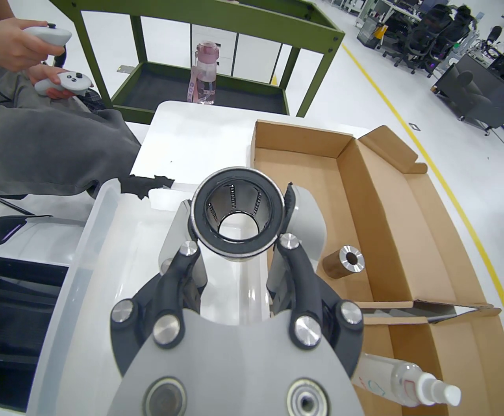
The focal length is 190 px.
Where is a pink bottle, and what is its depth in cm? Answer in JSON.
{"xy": [204, 75], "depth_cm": 68.3}
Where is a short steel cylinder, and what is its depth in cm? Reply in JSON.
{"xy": [342, 261], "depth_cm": 26.0}
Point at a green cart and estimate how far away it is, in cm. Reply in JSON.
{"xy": [221, 24], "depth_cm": 42.2}
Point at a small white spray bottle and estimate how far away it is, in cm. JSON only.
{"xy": [398, 384], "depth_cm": 15.6}
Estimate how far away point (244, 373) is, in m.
0.048
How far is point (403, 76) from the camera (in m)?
2.678
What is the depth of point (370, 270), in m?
0.299
